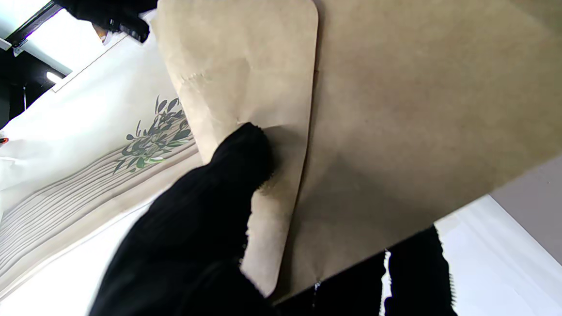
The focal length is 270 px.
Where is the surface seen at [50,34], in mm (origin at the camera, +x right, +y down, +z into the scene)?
(-2346, -1255, 2652)

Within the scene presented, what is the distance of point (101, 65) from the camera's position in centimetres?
101.4

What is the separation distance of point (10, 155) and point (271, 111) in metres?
1.276

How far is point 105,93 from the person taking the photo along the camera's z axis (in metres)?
0.942

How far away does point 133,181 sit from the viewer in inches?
25.94

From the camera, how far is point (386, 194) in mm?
102

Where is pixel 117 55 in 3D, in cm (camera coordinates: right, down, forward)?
(-62.7, -39.3, 100.9)

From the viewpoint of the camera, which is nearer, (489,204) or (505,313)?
(505,313)

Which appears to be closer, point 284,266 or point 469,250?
point 284,266

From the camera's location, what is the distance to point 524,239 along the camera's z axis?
37.7 cm

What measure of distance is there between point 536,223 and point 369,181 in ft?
1.296

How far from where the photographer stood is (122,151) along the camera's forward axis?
0.770 metres

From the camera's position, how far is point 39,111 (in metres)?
1.009

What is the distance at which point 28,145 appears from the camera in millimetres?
942

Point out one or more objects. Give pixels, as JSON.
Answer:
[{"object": "envelope", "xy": [416, 101]}]

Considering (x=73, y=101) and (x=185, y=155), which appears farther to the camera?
(x=73, y=101)

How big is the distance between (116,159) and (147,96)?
9.87 inches

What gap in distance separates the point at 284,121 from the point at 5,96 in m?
3.682
